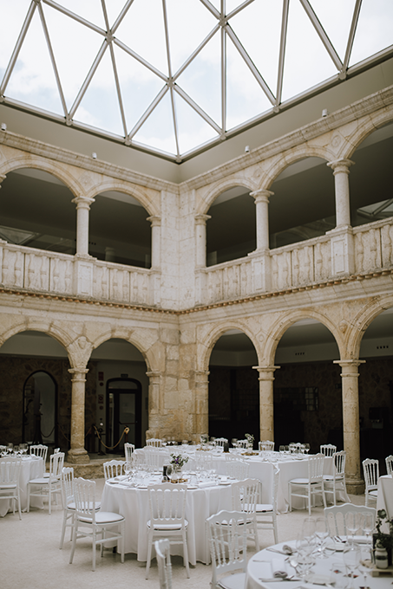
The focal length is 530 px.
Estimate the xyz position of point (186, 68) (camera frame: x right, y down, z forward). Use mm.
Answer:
(-210, -4568, 10695)

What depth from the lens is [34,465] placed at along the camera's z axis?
826cm

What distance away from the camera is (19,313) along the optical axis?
1008 centimetres

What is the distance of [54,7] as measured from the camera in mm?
9352

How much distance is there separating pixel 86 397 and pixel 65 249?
13.7 ft

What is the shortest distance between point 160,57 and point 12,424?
31.1ft

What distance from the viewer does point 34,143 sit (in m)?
10.4

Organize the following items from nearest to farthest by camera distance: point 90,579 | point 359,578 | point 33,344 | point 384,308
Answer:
point 359,578
point 90,579
point 384,308
point 33,344

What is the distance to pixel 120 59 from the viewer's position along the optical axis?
408 inches

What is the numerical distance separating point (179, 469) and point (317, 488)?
129 inches

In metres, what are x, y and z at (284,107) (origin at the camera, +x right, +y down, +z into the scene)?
(1.71, -3.62, 10.25)

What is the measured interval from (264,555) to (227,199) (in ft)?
31.9

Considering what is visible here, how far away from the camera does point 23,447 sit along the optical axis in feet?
29.1

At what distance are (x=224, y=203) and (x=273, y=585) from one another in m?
10.6

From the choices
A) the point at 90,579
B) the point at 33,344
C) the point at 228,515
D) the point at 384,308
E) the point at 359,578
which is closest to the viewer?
the point at 359,578

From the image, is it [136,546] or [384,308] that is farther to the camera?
[384,308]

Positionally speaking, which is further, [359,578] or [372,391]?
[372,391]

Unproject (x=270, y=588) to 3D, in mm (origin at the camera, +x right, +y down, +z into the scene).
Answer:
(395, 1579, 2836)

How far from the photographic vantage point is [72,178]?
436 inches

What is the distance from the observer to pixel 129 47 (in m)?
10.2

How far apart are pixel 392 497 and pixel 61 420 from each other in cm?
1005

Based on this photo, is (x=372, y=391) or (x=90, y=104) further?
(x=372, y=391)

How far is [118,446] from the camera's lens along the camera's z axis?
15.1 meters
